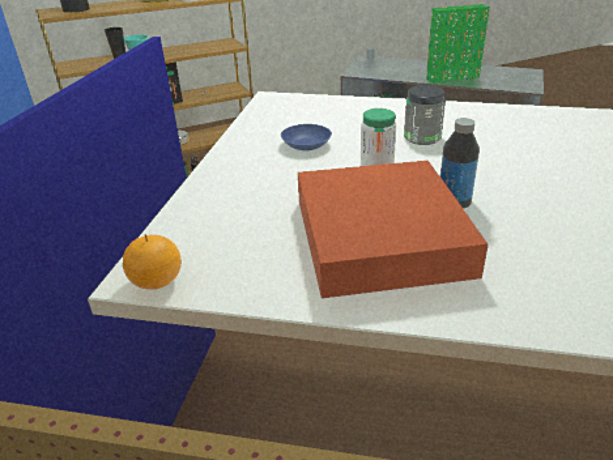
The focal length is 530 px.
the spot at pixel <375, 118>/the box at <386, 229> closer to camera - The box at <386, 229>
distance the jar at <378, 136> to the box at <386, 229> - 239 millimeters
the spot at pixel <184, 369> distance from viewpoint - 1640 millimeters
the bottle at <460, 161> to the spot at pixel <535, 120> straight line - 436 millimeters
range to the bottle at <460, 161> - 794 millimeters
